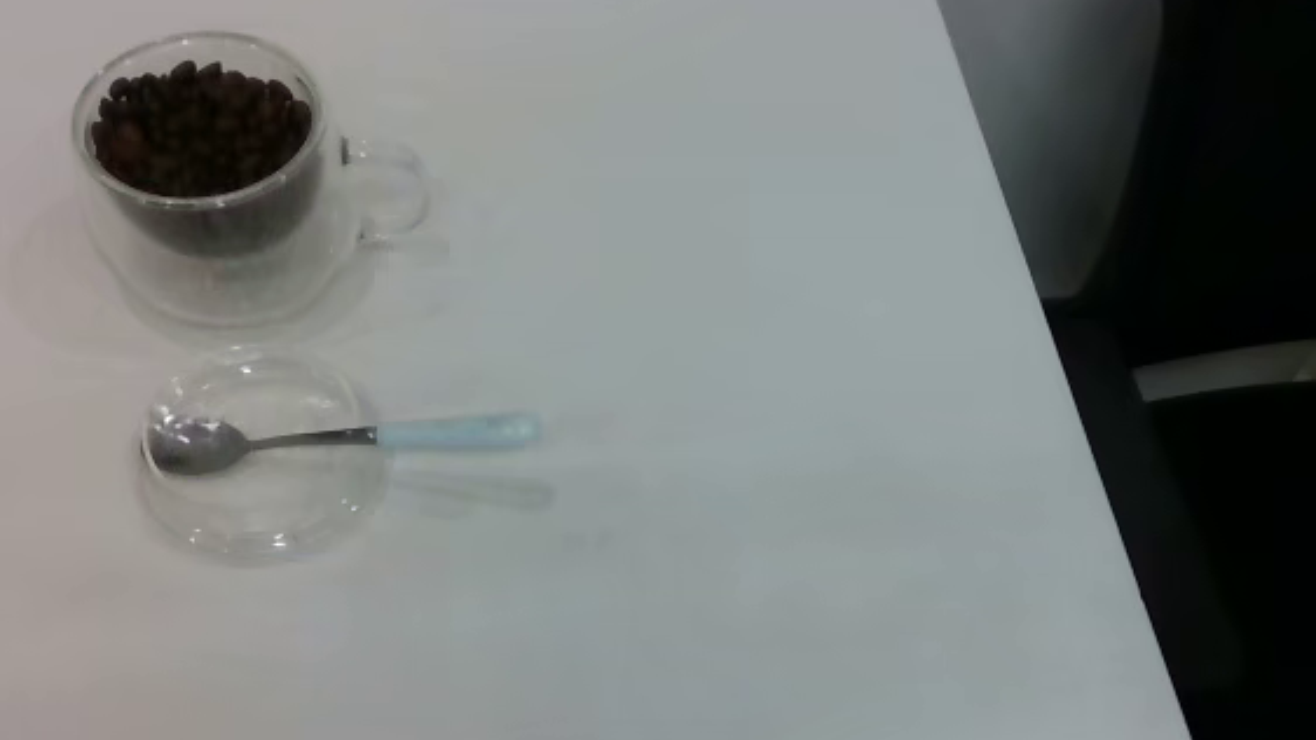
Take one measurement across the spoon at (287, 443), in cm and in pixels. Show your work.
Actual size ~ 13.8 cm
Edge pixels: (146, 445), (530, 442)
Apparent size = sqrt((530 - 146)**2 + (445 - 442)**2) = 384 px
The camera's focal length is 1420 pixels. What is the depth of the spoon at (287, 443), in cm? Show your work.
Distance from the camera = focal length * actual size / apparent size = 1420 * 13.8 / 384 = 51.0 cm
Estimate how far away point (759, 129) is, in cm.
64.5
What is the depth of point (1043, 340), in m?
0.600
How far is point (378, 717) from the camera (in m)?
0.485
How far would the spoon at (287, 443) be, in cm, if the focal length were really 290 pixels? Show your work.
Distance from the camera = focal length * actual size / apparent size = 290 * 13.8 / 384 = 10.4 cm
